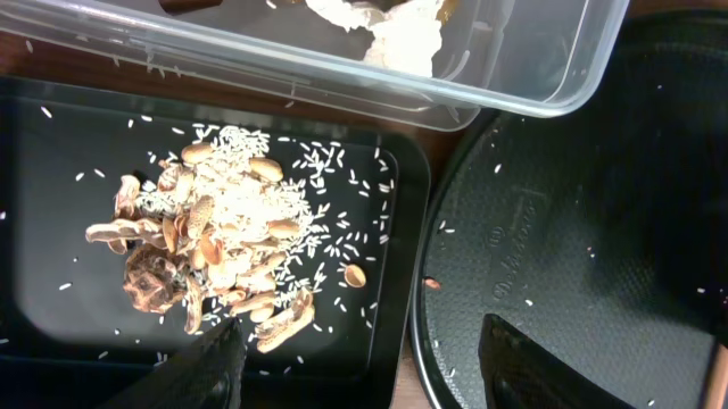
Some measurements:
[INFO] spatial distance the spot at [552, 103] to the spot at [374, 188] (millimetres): 123
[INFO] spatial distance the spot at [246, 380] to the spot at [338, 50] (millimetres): 227
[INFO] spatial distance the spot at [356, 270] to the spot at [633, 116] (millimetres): 220
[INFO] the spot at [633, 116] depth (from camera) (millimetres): 254
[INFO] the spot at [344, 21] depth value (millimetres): 202
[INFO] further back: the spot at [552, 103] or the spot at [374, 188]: spot at [374, 188]
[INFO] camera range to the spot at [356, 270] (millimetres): 249
